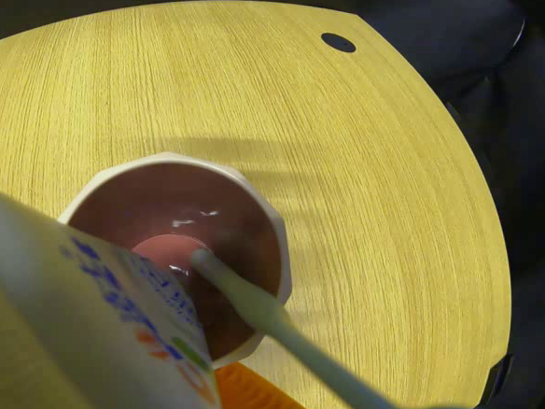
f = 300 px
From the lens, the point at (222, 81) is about 31.2 centimetres away.
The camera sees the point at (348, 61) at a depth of 39.1 centimetres.
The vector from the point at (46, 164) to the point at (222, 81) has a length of 21.6 centimetres.
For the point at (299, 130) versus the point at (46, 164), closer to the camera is the point at (46, 164).
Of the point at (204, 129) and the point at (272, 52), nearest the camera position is the point at (204, 129).
